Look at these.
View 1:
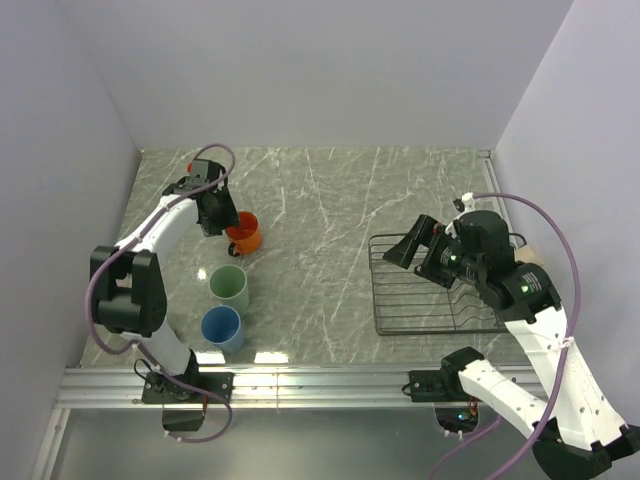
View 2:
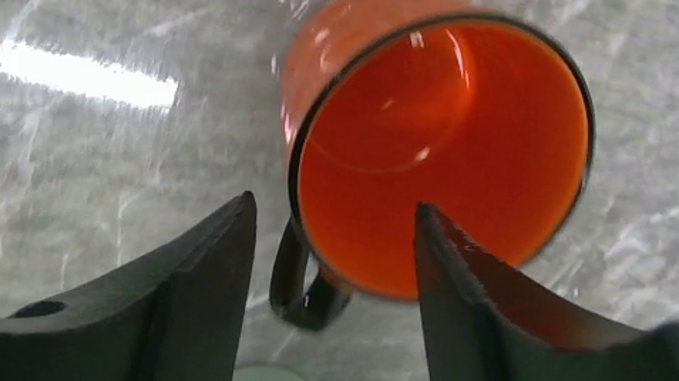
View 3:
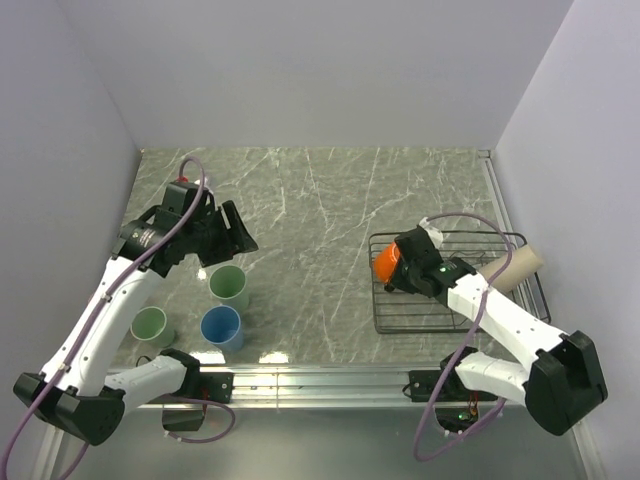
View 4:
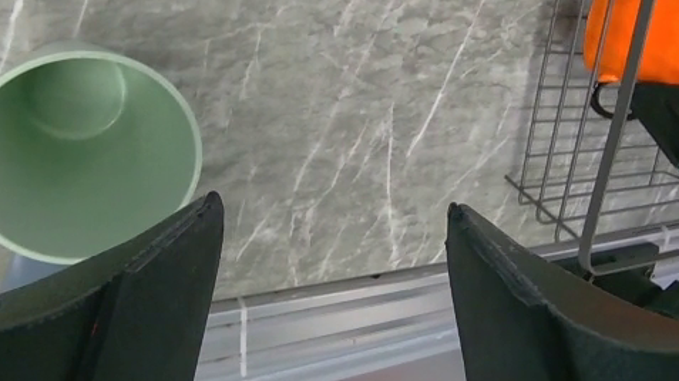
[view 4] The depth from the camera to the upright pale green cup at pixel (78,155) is 31 centimetres.
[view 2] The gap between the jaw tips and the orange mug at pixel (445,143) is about 10 centimetres.
